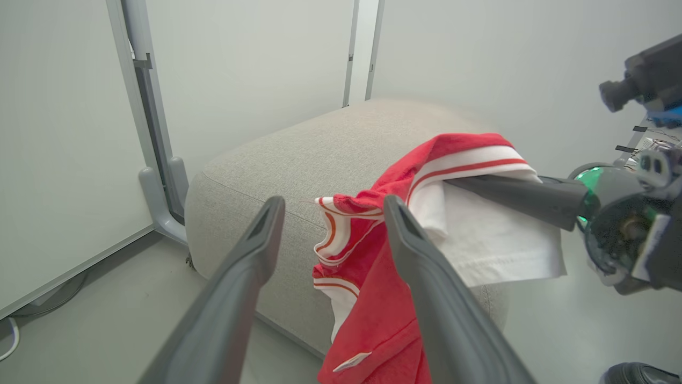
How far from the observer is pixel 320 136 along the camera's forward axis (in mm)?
570

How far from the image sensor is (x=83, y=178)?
1.720ft

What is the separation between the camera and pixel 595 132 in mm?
1021

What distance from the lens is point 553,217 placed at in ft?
0.474

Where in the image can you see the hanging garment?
(374, 299)

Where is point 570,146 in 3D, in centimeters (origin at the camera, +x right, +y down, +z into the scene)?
(99.0, -19.5, 108.7)

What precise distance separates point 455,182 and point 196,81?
0.742 meters

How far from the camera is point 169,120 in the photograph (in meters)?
0.656

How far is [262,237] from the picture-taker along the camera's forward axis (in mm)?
81

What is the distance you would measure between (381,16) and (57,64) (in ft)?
4.134

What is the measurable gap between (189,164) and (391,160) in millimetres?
595

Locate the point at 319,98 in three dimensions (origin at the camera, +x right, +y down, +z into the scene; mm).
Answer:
(-101, -454, 1259)

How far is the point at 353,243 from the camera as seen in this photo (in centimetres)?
19.7

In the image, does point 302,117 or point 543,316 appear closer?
point 543,316

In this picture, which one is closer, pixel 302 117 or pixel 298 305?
pixel 298 305

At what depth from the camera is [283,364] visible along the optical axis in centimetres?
51.0

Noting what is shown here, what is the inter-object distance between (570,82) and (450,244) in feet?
4.134

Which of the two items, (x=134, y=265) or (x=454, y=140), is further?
(x=134, y=265)
